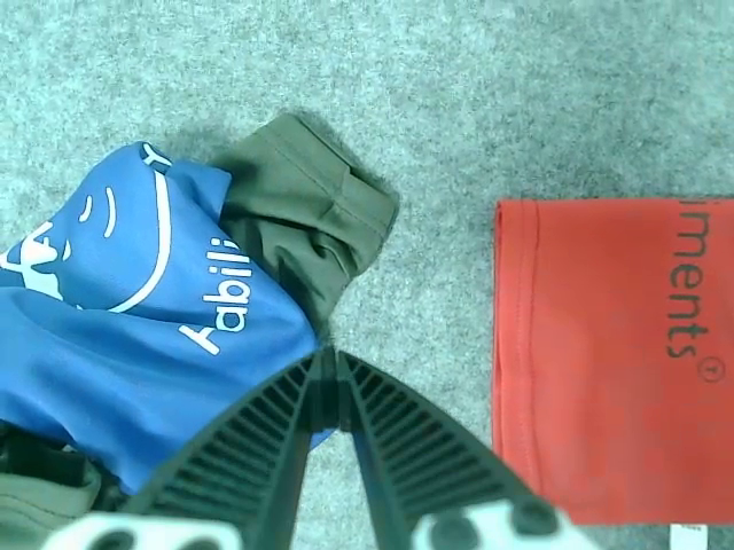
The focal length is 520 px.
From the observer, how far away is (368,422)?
10.2 cm

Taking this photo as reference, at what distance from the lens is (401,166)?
0.817 ft

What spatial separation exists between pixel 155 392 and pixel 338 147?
136 mm

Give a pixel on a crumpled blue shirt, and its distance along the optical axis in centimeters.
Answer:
[125,334], 21.1 centimeters

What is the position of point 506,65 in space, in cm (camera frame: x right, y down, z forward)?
(6.7, -9.9, 24.5)

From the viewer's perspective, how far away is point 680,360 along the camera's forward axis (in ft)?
0.792

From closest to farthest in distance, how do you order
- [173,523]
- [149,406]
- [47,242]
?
[173,523], [149,406], [47,242]

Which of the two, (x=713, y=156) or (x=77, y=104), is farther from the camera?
(x=77, y=104)

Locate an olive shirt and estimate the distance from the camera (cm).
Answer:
(303, 218), 23.7 cm

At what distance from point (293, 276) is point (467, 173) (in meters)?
0.097

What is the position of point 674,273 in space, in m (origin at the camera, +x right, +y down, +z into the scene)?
(0.143, -0.001, 0.240)

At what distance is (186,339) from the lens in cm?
21.6

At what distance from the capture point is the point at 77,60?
265 mm

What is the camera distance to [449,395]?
25.2cm

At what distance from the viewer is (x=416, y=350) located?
25.2 centimetres

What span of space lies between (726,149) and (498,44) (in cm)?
11.5

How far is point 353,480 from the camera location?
10.10 inches

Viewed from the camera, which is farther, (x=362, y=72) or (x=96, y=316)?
(x=362, y=72)

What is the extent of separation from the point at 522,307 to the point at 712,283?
8.6 centimetres
